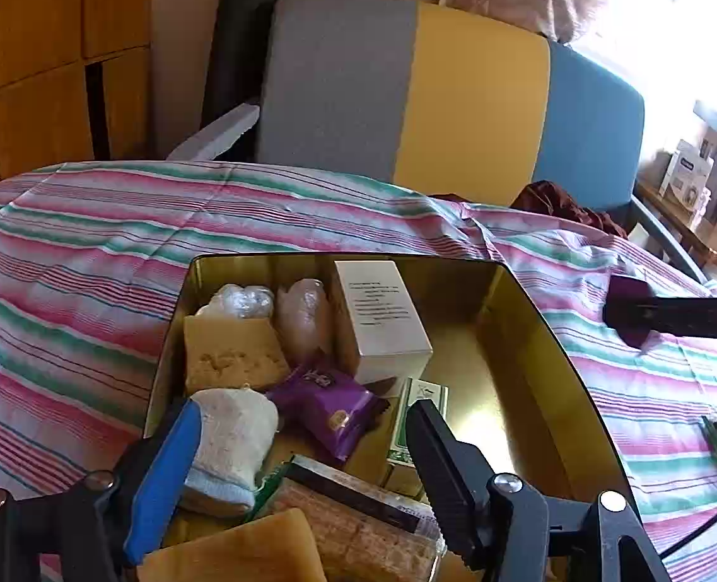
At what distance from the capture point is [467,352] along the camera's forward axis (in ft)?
1.049

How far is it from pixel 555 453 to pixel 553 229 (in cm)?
42.3

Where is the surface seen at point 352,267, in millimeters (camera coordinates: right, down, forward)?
(-4, -18, 297)

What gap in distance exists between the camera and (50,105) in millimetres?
649

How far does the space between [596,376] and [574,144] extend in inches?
33.27

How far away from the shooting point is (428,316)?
34.5 centimetres

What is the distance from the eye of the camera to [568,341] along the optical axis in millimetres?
355

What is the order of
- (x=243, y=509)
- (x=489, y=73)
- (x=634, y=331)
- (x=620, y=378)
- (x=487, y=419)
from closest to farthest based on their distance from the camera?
(x=243, y=509), (x=634, y=331), (x=487, y=419), (x=620, y=378), (x=489, y=73)

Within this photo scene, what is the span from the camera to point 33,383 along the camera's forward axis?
213mm

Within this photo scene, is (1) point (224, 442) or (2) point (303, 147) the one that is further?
(2) point (303, 147)

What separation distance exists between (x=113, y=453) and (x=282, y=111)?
0.935m

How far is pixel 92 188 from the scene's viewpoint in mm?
452

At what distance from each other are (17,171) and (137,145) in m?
0.529

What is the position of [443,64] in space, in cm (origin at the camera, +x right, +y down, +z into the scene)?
(23.6, -57.3, 85.1)

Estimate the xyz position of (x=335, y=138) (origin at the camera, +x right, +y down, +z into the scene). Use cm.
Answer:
(-5.2, -39.6, 95.2)

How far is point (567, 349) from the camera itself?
1.134ft

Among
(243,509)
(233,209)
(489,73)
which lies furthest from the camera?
(489,73)

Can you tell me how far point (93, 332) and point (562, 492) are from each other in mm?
389

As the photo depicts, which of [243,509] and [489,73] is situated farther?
[489,73]

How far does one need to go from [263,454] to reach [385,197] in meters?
0.398

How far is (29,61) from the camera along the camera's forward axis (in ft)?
1.710

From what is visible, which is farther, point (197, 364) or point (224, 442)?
point (197, 364)

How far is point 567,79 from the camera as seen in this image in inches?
33.03
